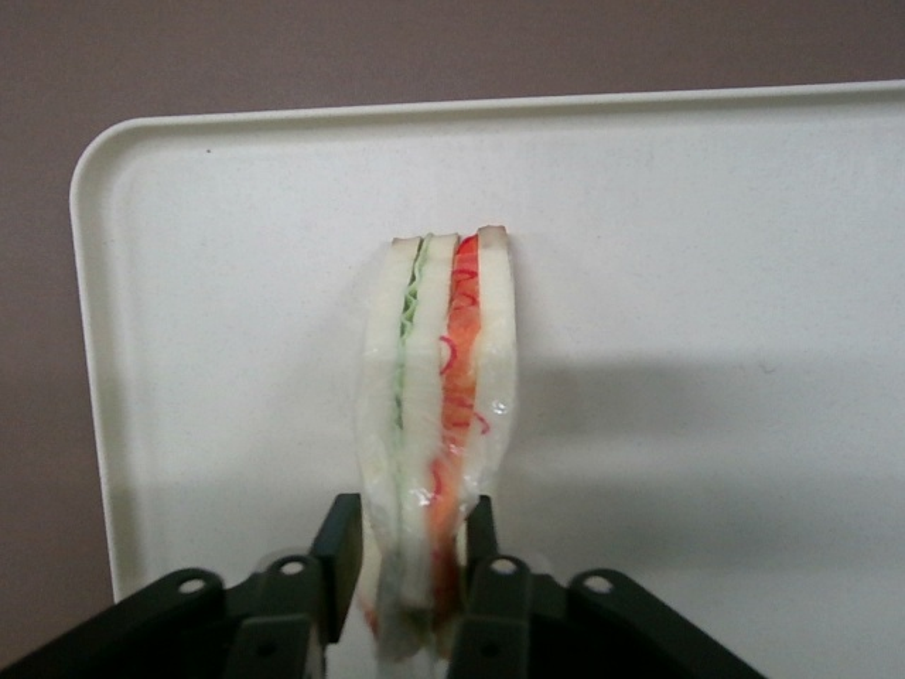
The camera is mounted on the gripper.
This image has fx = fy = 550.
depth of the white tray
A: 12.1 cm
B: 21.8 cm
B: 21.8 cm
